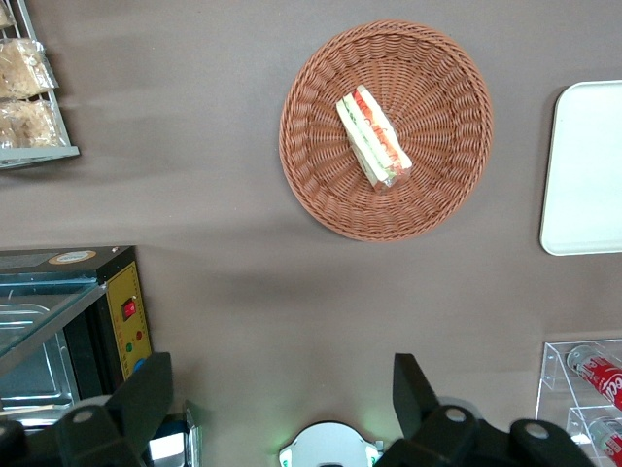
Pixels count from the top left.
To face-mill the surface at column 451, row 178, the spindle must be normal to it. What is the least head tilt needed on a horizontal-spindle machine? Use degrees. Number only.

38

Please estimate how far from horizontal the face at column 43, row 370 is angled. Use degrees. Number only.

4

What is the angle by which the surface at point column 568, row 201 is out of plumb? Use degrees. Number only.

90

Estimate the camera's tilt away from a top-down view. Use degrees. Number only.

15

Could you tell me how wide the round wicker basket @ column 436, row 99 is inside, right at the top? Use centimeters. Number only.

27.6

